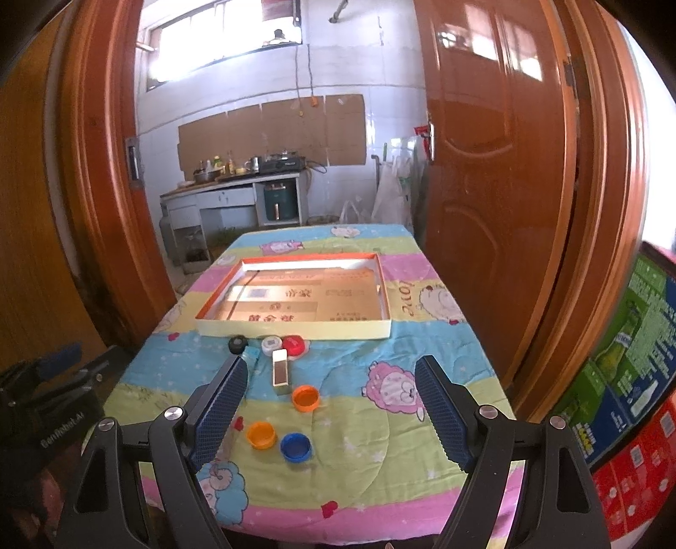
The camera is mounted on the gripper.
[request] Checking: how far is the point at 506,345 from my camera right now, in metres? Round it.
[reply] 0.61 m
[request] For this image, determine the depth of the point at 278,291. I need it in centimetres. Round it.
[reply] 48 cm
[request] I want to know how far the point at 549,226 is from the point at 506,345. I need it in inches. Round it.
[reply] 14 in
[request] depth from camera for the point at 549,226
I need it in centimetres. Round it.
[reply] 41 cm
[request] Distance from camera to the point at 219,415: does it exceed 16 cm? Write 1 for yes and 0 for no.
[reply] 0
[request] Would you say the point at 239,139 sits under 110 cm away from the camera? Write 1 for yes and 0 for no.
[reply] 0
